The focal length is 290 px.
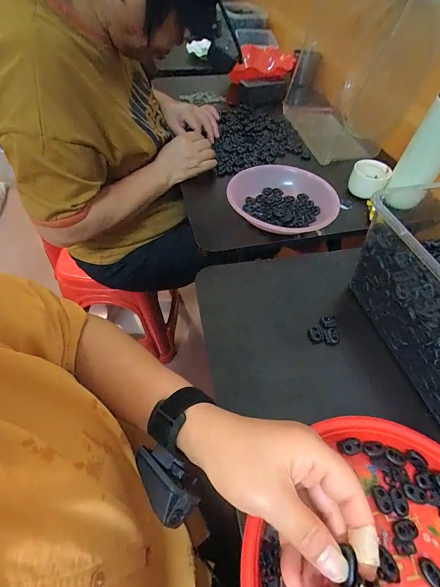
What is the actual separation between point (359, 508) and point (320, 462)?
3.7 centimetres

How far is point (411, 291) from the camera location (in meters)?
0.34

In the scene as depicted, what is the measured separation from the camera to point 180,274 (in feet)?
2.33

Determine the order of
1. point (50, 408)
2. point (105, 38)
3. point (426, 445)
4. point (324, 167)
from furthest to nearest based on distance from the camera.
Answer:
point (324, 167) > point (105, 38) > point (426, 445) > point (50, 408)

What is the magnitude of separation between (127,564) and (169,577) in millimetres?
76

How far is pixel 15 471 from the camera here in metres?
0.17

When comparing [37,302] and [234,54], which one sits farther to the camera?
[234,54]

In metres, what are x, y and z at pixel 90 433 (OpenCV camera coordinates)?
(-0.109, 0.117, 0.242)

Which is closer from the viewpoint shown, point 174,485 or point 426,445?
point 174,485

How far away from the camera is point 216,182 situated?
1.964 ft

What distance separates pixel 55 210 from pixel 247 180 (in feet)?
1.08

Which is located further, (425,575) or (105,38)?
(105,38)

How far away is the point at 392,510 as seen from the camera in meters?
0.27

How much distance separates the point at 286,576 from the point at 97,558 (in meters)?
0.13

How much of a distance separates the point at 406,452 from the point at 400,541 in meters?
0.07

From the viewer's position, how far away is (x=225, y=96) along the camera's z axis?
0.80m

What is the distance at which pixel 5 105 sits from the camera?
0.38m

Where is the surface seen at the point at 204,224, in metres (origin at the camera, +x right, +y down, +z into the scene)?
(-0.037, -0.160, 0.667)

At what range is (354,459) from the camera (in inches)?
11.58

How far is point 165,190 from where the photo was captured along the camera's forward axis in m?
0.58

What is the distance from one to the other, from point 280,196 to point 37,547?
0.55 meters

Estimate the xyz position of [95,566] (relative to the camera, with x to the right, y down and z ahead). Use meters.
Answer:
(-0.085, 0.186, 0.197)

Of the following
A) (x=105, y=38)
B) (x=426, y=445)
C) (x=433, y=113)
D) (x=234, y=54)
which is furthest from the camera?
(x=234, y=54)
